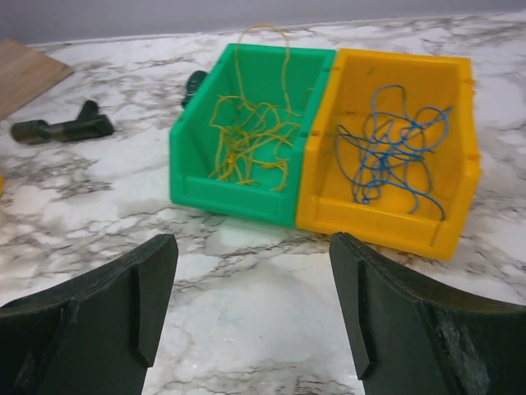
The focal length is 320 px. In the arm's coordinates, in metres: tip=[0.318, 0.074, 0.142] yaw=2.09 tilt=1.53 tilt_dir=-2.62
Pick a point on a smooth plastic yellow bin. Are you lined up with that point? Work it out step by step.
Smooth plastic yellow bin: pixel (439, 81)
Spot straight below the gripper: (279, 326)
Error right in the picture ~ 0.161 m
Error up in the picture ~ 0.189 m
Picture right, in the arm's axes = (cos(yaw), sin(yaw)) = (cos(2.09), sin(2.09)) = (-0.496, 0.868)
Picture up, in the arm's axes = (-sin(yaw), cos(yaw)) = (-0.868, -0.496)
Move = error right * picture right + error up * picture up = 0.161 * (-0.496, 0.868) + 0.189 * (-0.868, -0.496) = (-0.244, 0.046) m
Target = tip + move = (0.318, 0.074) + (-0.244, 0.046) = (0.074, 0.120) m
Distance to move = sqrt((-0.244)**2 + 0.046**2) = 0.248 m
Lined up (within 0.02 m)? 0.248 >= 0.02, so no
